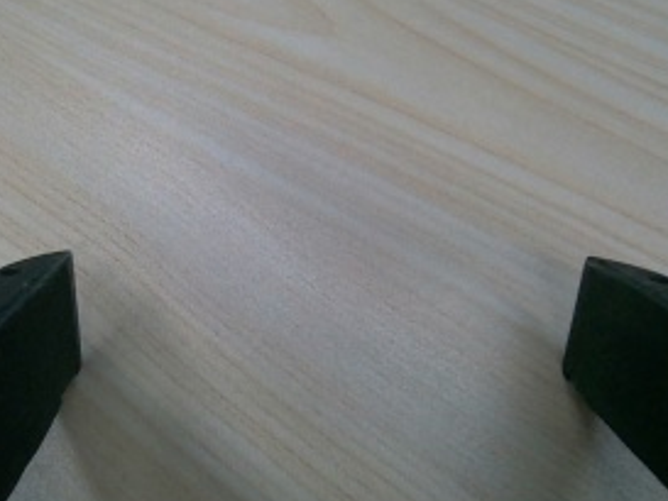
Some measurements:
Depth to the spot at pixel x=179, y=428, please.
A: 9.3 centimetres B: 20.0 centimetres
A: 9.3 centimetres
Give me the range from the camera to the spot at pixel x=167, y=355.
A: 4.8 centimetres B: 9.8 centimetres
B: 9.8 centimetres
Where along the depth axis is the spot at pixel x=395, y=382, counting from the camera?
A: 5.0 centimetres B: 10.1 centimetres
B: 10.1 centimetres
Camera distance of the spot at pixel x=578, y=477?
A: 2.3 centimetres B: 20.3 centimetres C: 9.8 centimetres D: 4.7 centimetres
C: 9.8 centimetres
